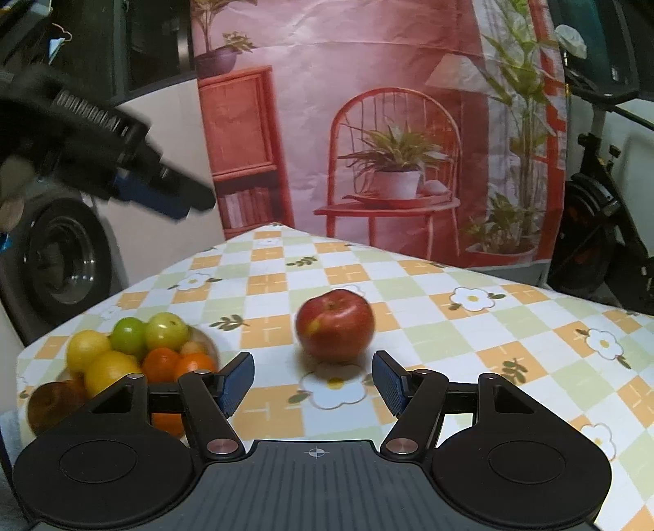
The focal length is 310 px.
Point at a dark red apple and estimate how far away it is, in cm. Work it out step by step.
Pixel: (334, 323)
Edge pixels: (300, 341), (373, 313)
Size in pixels = √((373 − 300)² + (341 − 313)²) = 78 px
True size ≈ 6.4 cm
Depth = focal length × true size / size in pixels = 310 × 6.4 / 78 = 25.4 cm
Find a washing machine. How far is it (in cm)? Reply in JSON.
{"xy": [57, 268], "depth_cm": 91.4}
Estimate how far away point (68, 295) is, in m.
0.90
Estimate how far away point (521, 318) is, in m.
0.28
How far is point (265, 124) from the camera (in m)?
0.73
